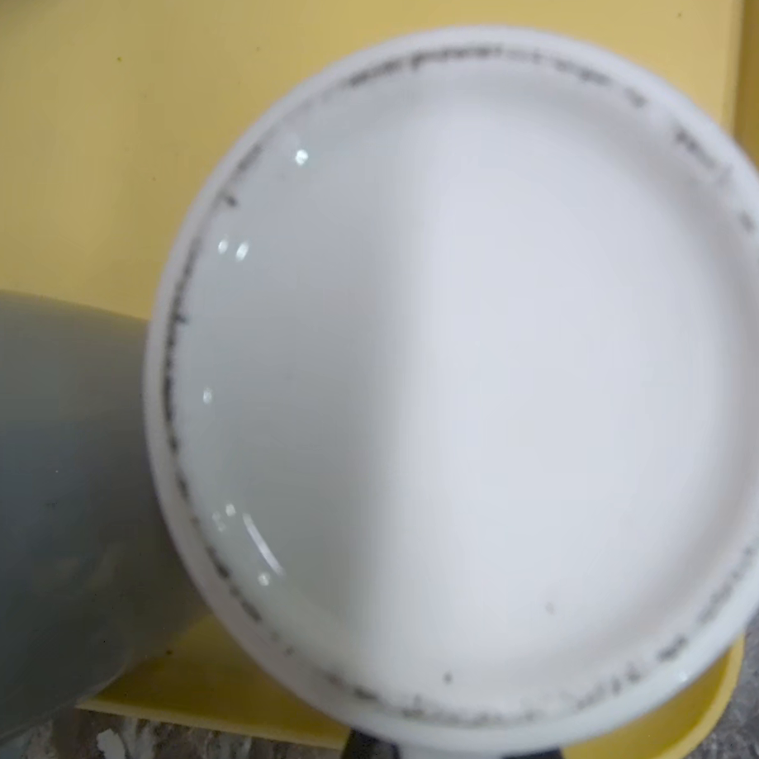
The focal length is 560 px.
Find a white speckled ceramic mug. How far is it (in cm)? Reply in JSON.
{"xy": [485, 340], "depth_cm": 6.1}
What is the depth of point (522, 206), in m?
0.062
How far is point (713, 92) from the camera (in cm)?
13.9
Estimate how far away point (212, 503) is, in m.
0.062
